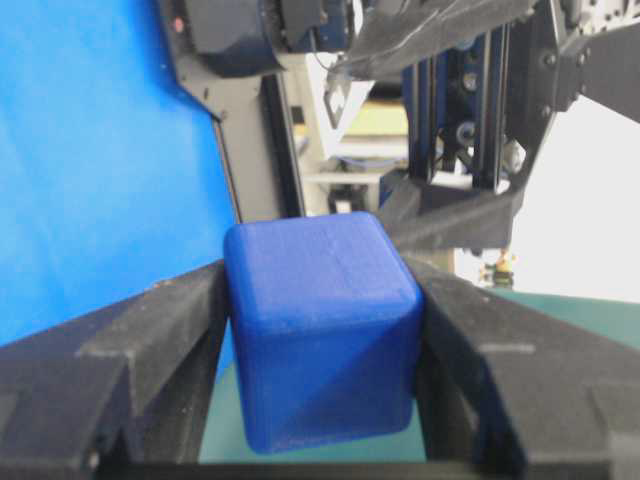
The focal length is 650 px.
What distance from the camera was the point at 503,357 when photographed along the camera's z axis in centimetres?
8.9

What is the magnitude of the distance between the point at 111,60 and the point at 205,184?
0.17 metres

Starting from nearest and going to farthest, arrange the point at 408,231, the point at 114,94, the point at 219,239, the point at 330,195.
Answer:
the point at 408,231
the point at 114,94
the point at 219,239
the point at 330,195

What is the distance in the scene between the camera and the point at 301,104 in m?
1.02

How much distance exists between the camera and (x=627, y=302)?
0.74 meters

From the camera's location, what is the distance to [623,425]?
0.08m

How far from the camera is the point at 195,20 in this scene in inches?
22.56

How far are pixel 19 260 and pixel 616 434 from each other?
0.44 meters

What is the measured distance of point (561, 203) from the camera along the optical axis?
260.6 cm

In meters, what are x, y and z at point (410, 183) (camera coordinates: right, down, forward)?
(0.042, -0.028, 0.285)

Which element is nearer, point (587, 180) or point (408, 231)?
point (408, 231)

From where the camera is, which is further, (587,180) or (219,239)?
(587,180)

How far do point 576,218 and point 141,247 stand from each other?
2396mm

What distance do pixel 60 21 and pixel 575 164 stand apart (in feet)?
7.75

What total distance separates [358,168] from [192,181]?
1804 mm

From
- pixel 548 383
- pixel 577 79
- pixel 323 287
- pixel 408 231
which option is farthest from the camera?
pixel 577 79

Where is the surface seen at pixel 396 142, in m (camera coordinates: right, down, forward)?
(0.295, -0.385, 2.368)

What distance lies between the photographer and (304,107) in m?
1.02

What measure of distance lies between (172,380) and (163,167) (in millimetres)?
483

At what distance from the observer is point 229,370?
707 mm

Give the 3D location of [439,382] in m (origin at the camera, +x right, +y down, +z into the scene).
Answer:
(0.024, 0.026, 0.125)

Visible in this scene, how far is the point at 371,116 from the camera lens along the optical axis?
2273mm

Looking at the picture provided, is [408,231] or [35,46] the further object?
[35,46]
